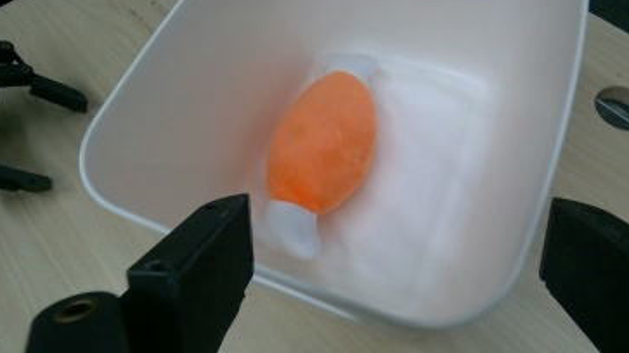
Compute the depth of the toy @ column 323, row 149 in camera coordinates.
Around 10.3 inches.
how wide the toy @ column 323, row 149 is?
Around 2.9 inches, I'd say.
